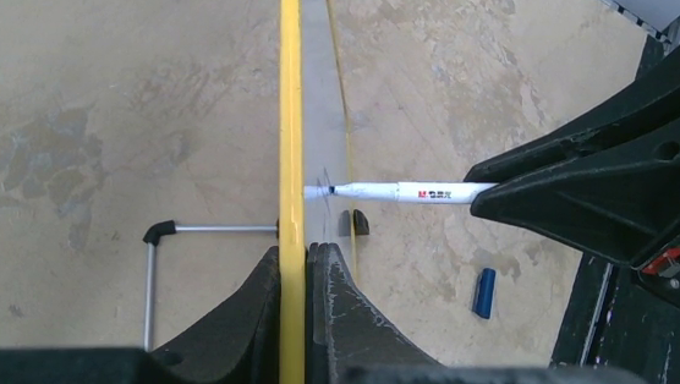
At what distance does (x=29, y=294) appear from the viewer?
35.8 cm

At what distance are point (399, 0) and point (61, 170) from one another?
36.6 centimetres

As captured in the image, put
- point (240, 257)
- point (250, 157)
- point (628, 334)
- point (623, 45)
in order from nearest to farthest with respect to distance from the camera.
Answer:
point (240, 257), point (250, 157), point (628, 334), point (623, 45)

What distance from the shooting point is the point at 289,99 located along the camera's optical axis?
0.141m

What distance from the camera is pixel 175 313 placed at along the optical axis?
38.1 cm

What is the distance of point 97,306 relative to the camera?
1.204 ft

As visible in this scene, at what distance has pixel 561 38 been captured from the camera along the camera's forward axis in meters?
0.599

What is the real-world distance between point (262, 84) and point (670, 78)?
0.328m

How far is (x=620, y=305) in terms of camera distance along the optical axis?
484 mm

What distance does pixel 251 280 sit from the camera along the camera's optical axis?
0.398 ft

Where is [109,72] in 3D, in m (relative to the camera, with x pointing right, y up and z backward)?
(-0.192, 0.099, -0.429)

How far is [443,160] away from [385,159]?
0.188 ft

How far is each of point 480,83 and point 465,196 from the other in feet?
1.087

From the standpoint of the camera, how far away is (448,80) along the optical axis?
528 millimetres

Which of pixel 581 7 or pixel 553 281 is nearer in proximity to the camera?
pixel 553 281

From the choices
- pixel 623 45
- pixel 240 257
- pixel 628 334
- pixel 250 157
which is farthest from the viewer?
pixel 623 45

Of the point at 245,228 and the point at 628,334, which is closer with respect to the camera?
the point at 245,228

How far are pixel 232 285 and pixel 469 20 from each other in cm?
38.0

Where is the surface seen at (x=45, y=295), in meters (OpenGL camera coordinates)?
(-0.202, -0.071, -0.360)

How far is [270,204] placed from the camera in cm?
42.9

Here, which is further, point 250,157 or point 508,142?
point 508,142

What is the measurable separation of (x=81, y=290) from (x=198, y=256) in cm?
8.3

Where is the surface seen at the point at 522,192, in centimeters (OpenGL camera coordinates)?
(7.9, 0.0, -22.8)
